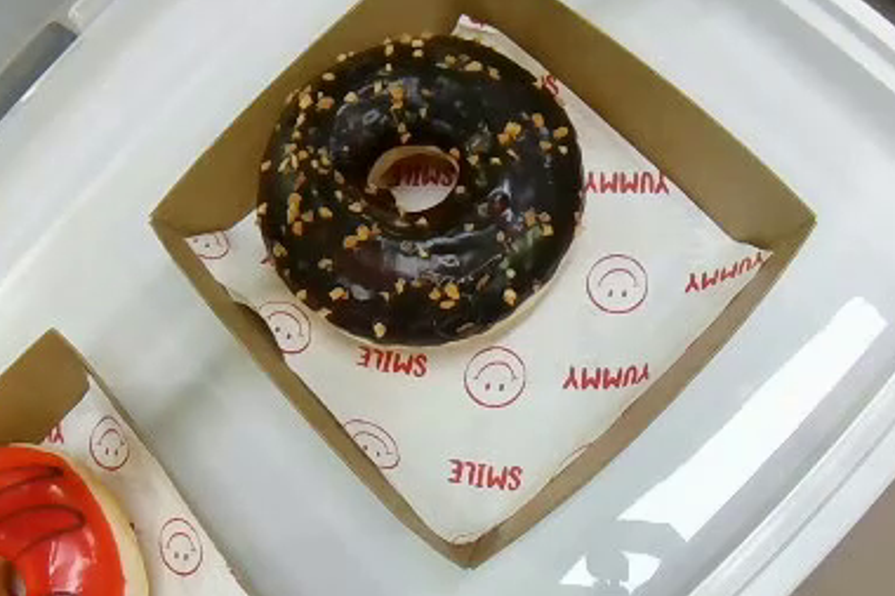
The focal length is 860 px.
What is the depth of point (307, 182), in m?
0.223
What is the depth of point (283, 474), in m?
0.257
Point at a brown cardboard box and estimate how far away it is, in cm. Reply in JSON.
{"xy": [36, 392], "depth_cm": 26.3}
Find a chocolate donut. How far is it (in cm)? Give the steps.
Location: (434, 274)
Opposite edges: (296, 292), (540, 88)
Apparent span = √((540 - 296)² + (292 - 88)²) = 318 px
Physical span ≈ 8.8 cm
Distance from the camera = focal length × physical span / apparent span = 860 × 8.8 / 318 = 23.8 cm
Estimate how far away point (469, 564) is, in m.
0.219
